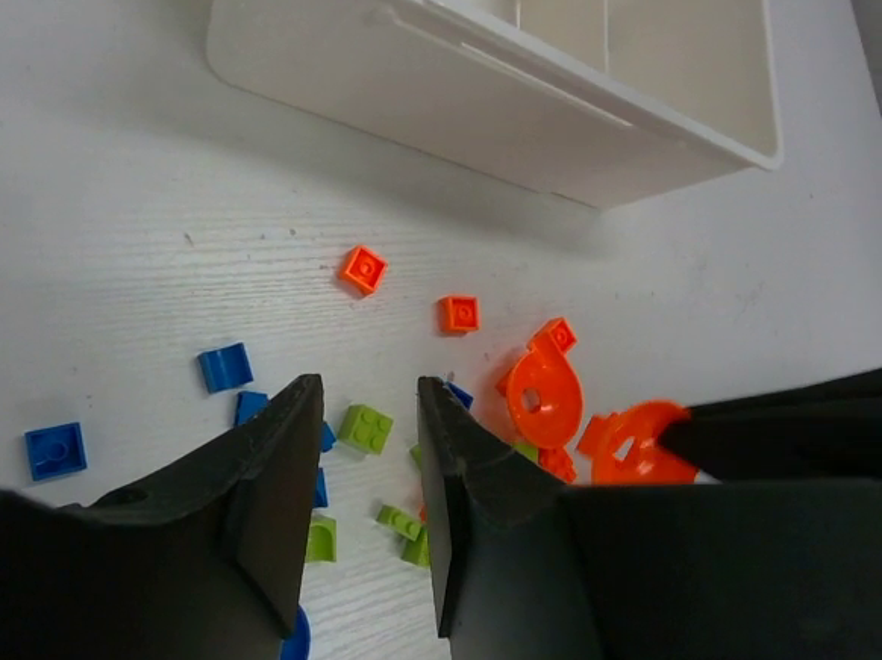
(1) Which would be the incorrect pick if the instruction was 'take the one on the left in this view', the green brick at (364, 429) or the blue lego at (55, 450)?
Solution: The green brick
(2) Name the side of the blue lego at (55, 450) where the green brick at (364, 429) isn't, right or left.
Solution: Left
